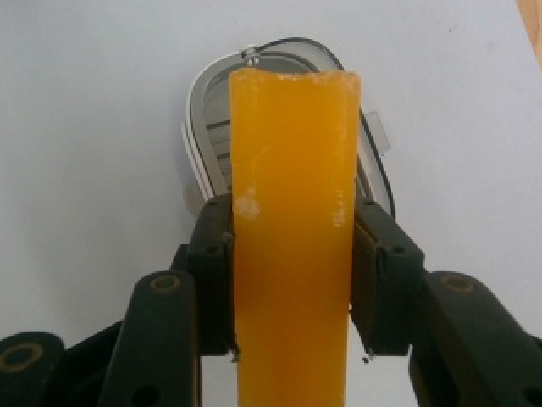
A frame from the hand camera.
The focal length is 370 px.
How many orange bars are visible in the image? One
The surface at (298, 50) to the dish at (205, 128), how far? Around 91 millimeters, point to point.
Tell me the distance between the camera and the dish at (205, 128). I'd say 178 millimeters.
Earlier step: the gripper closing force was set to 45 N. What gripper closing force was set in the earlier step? 45 N
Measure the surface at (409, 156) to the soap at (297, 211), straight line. Approximately 188 millimeters.
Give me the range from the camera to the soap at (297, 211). Its depth is about 82 millimeters.
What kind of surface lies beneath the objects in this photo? A plain white surface
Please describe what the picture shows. A black gripper holds an upright orange, soap-like bar above a grey and clear oval container that rests on a white surface.
